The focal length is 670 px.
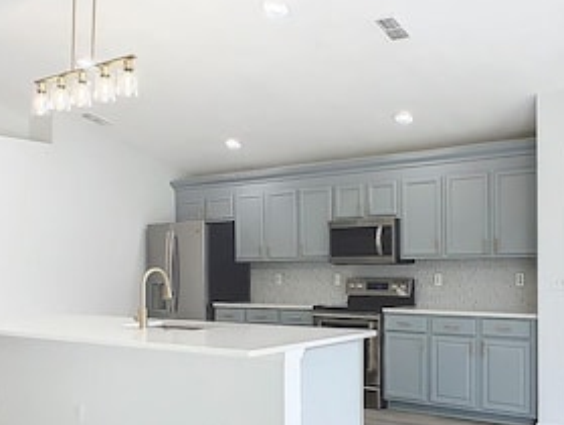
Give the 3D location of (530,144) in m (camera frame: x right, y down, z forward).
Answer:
(2.05, -0.55, 5.39)

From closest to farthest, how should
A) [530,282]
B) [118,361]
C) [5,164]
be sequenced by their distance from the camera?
[118,361] < [530,282] < [5,164]

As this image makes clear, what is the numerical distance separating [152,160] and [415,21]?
441cm

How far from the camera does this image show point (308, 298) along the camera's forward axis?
7210mm

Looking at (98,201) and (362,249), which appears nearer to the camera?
(362,249)

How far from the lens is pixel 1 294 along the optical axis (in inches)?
261

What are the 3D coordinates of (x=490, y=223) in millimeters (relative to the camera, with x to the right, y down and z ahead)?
(1792, 96, 5616)

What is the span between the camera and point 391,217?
6225 millimetres

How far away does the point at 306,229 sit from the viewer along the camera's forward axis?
689 cm

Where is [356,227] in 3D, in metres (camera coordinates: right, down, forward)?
(0.74, 0.15, 6.44)

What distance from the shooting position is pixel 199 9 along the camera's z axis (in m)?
4.79

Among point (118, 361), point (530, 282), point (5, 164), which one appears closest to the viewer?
point (118, 361)

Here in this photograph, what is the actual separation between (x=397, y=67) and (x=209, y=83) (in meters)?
1.70

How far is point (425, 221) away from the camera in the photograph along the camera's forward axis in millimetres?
6017

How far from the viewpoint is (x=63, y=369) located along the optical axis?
4.51 m

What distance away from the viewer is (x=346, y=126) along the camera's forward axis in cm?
621

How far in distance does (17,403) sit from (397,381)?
3.02m

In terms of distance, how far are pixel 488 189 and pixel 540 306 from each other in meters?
1.21

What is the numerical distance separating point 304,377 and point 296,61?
2682 mm

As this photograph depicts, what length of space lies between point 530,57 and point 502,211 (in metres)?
1.45

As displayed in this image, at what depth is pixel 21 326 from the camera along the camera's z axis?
4441 millimetres

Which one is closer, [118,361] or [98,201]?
[118,361]

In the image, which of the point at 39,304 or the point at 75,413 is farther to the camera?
the point at 39,304
